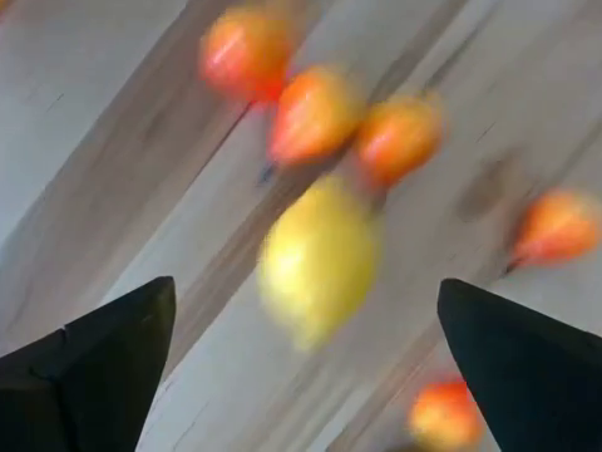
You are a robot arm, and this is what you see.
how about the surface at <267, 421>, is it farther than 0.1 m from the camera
yes
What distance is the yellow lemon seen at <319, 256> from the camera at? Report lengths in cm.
approximately 14.5 cm
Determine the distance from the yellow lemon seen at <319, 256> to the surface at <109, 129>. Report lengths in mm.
approximately 95 mm
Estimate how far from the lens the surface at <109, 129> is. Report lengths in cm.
approximately 15.3 cm
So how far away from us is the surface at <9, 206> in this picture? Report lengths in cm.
approximately 14.9 cm
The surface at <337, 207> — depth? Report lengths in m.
approximately 0.151 m
